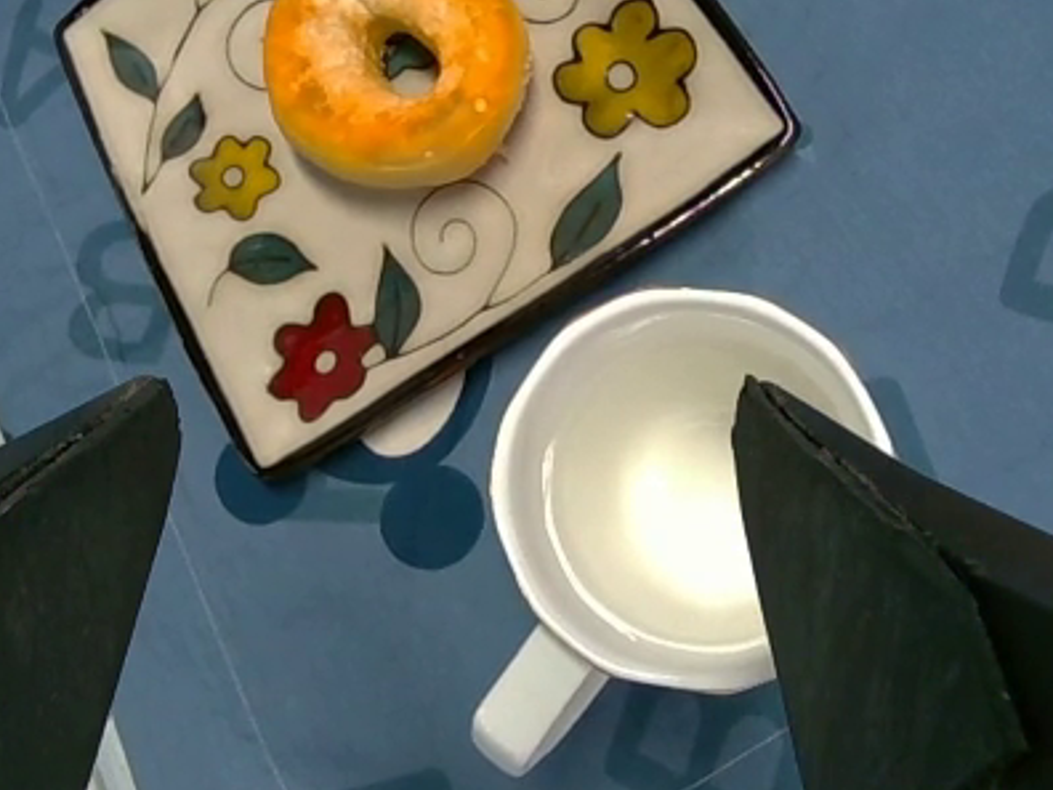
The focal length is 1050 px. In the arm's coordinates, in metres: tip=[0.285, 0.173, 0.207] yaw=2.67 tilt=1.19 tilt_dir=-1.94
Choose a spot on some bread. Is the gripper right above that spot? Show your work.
Bread: pixel (394, 54)
Spot straight below the gripper: (569, 475)
Offset right in the picture ≈ -0.075 m
Offset up in the picture ≈ 0.155 m
Picture right, in the arm's axes = (cos(yaw), sin(yaw)) = (cos(2.67), sin(2.67)) = (-0.891, 0.454)
Picture up, in the arm's axes = (-sin(yaw), cos(yaw)) = (-0.454, -0.891)
Move = offset right × picture right + offset up × picture up = -0.075 × (-0.891, 0.454) + 0.155 × (-0.454, -0.891) = (-0.004, -0.172) m
Target = tip + move = (0.285, 0.173) + (-0.004, -0.172) = (0.281, 0.001) m
Distance to move = √((-0.004)² + (-0.172)²) = 0.172 m
Lined up (within 0.02 m)? 0.172 ≥ 0.02, so no
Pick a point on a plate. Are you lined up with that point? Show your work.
Plate: pixel (644, 155)
Spot straight below the gripper: (569, 475)
Offset right in the picture ≈ 0.010 m
Offset up in the picture ≈ 0.112 m
Picture right, in the arm's axes = (cos(yaw), sin(yaw)) = (cos(2.67), sin(2.67)) = (-0.891, 0.454)
Picture up, in the arm's axes = (-sin(yaw), cos(yaw)) = (-0.454, -0.891)
Move = offset right × picture right + offset up × picture up = 0.010 × (-0.891, 0.454) + 0.112 × (-0.454, -0.891) = (-0.060, -0.095) m
Target = tip + move = (0.285, 0.173) + (-0.060, -0.095) = (0.225, 0.078) m
Distance to move = √((-0.060)² + (-0.095)²) = 0.112 m
Lined up (within 0.02 m)? 0.112 ≥ 0.02, so no
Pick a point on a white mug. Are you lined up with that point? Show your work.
White mug: pixel (684, 501)
Spot straight below the gripper: (569, 475)
Offset right in the picture ≈ 0.023 m
Offset up in the picture ≈ -0.004 m
Picture right, in the arm's axes = (cos(yaw), sin(yaw)) = (cos(2.67), sin(2.67)) = (-0.891, 0.454)
Picture up, in the arm's axes = (-sin(yaw), cos(yaw)) = (-0.454, -0.891)
Move = offset right × picture right + offset up × picture up = 0.023 × (-0.891, 0.454) + (-0.004) × (-0.454, -0.891) = (-0.019, 0.014) m
Target = tip + move = (0.285, 0.173) + (-0.019, 0.014) = (0.266, 0.187) m
Distance to move = √((-0.019)² + 0.014²) = 0.024 m
Lined up (within 0.02 m)? 0.024 ≥ 0.02, so no
